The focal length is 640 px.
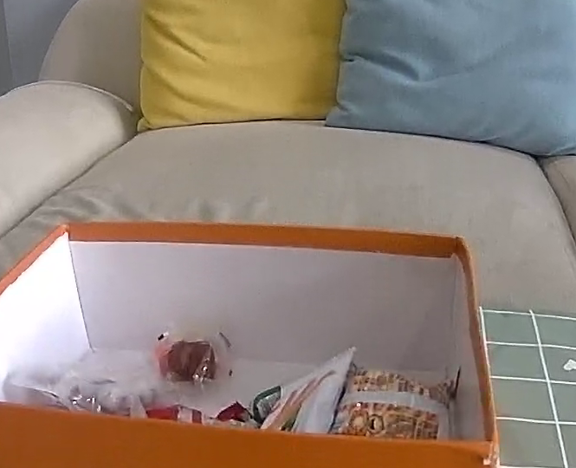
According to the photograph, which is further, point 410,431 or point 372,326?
point 372,326

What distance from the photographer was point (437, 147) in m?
0.94

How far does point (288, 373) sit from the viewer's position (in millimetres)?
475

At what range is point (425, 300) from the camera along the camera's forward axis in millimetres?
446

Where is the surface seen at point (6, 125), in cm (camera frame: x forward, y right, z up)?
(98.8, -45.9, 19.1)

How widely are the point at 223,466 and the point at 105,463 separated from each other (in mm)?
57

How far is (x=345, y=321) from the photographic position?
0.46 m

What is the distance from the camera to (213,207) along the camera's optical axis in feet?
2.52

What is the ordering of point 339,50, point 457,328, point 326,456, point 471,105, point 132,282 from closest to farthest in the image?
point 326,456 → point 457,328 → point 132,282 → point 471,105 → point 339,50

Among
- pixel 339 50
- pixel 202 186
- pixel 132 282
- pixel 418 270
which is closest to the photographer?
pixel 418 270

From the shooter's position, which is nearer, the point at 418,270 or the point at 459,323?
the point at 459,323

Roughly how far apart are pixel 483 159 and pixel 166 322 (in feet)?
1.95

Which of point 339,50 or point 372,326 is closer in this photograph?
point 372,326

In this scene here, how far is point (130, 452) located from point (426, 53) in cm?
87.4

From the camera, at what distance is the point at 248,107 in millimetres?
1120

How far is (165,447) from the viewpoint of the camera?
260 millimetres

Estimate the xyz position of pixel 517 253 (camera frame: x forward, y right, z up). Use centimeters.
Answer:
(66.7, 24.5, -1.6)

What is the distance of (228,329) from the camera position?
483 millimetres

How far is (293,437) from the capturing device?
0.809 ft

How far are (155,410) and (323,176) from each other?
488 millimetres

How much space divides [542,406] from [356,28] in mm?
776

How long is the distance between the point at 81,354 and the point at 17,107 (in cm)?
73.6

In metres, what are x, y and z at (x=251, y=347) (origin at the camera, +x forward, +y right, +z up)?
(0.488, -0.028, -0.085)
